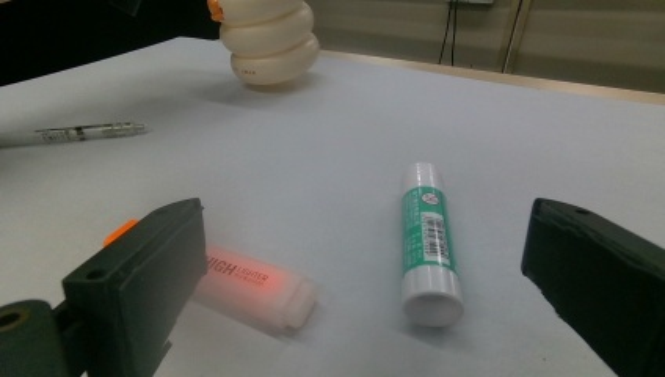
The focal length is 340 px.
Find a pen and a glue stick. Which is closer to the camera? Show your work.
Pen: pixel (123, 129), depth ≈ 30.7 cm
Glue stick: pixel (433, 305), depth ≈ 13.9 cm
Compare the depths: 13.9 < 30.7
Closer to the camera: glue stick
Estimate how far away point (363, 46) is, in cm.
155.2
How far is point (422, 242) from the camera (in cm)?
15.8
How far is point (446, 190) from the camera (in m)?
0.228
